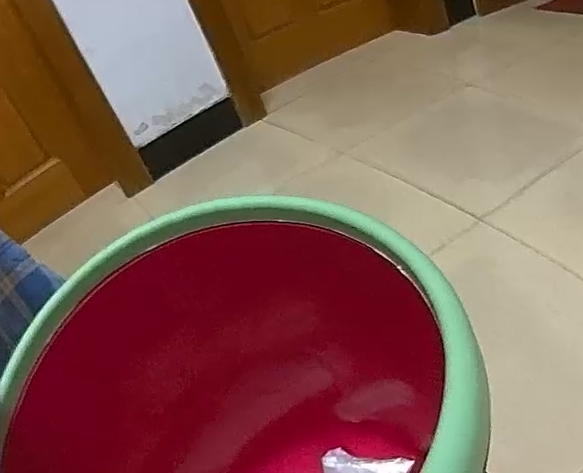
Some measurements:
### Is the spot at pixel (317, 290) or the red basin near (226, 377) the nearer one?
the spot at pixel (317, 290)

### depth from camera for the spot at pixel (117, 256)
I need it in mm.
291 mm

### Estimate the distance between the camera and the spot at pixel (188, 472). I need it in mm.
355 mm

